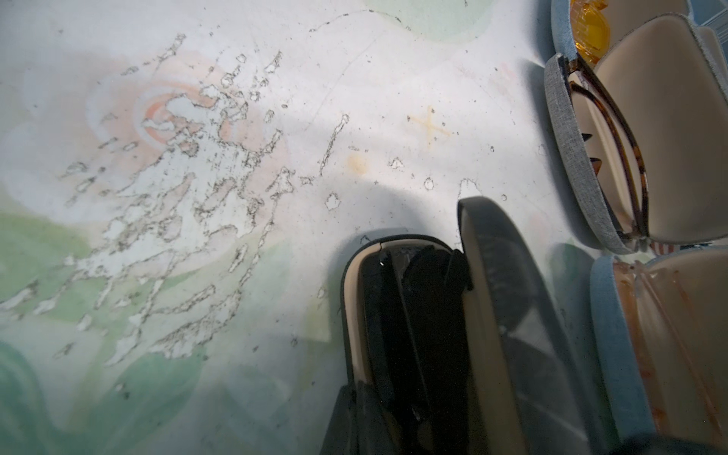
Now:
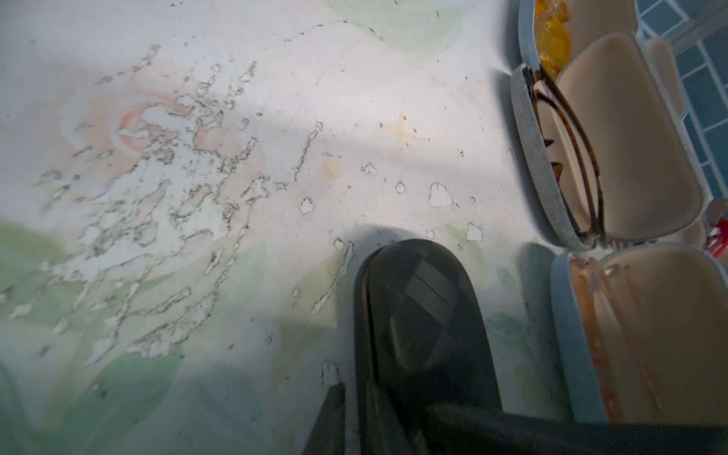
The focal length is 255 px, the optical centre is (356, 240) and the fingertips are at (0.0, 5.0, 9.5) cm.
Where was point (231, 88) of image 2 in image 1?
[256, 79]
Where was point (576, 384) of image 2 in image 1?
[620, 398]
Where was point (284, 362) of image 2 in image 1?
[310, 366]
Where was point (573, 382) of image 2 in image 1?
[617, 396]
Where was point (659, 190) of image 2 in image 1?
[716, 189]
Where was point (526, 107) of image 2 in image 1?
[561, 99]
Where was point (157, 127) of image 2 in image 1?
[182, 118]
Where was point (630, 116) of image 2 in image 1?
[681, 107]
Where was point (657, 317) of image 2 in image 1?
[714, 328]
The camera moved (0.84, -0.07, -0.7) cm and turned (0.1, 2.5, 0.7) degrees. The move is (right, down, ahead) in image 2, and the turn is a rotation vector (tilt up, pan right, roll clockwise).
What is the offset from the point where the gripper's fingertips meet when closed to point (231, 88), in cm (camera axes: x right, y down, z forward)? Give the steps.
Match in image 1: (256, 79)
Lens distortion: small
With the camera's turn undone = (256, 79) rotated by (-0.1, -2.5, -0.7) degrees = (241, 78)
Shift in x = 241 - 231 = 10 px
Pixels from centre = 241 - 356 = -115 px
Depth = (focal length * move right - pixels from centre * move ahead) / shift = (255 * 0.84 - (-115) * (-0.7)) / 10 = (214.2 - 80.5) / 10 = 133.7 / 10 = 13.4 cm
Right of the camera: about -6.6 cm
Down from the camera: about -7.5 cm
Offset = (right, down, depth) - fingertips = (-6.6, -7.5, 13.4) - (0.0, 5.0, 9.5) = (-6.6, -12.5, 3.9) cm
Is that point where the fingertips would close? no
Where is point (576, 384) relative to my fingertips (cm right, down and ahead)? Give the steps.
Match in image 1: (620, 398)
Lens distortion: small
With the camera's turn undone = (620, 398) rotated by (-0.1, -2.5, -0.7) degrees = (600, 389)
Shift in x = 600 - 576 = 24 px
Pixels from centre = 600 - 356 = 244 px
Depth = (focal length * move right - pixels from centre * move ahead) / shift = (255 * 0.84 - 244 * (-0.7)) / 24 = (214.2 - (-170.8)) / 24 = 385 / 24 = 16.0 cm
Right of the camera: about 13.9 cm
Down from the camera: about 8.4 cm
Offset = (right, down, depth) - fingertips = (13.9, 8.4, 16.0) - (0.0, 5.0, 9.5) = (13.9, 3.4, 6.5) cm
Is that point where the fingertips would close? no
